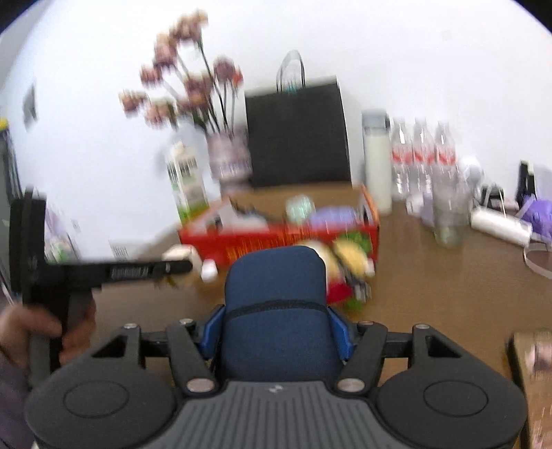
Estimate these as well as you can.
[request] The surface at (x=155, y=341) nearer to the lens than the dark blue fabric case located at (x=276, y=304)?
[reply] Yes.
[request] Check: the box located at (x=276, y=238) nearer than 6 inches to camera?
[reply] No.
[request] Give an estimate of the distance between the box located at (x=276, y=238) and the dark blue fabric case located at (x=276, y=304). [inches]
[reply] Roughly 10.3 inches.
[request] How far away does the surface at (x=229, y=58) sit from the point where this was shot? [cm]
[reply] Roughly 60.9 centimeters.
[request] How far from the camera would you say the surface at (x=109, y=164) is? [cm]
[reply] Roughly 94.4 centimeters.
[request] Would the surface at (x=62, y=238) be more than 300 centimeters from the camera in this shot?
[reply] No.
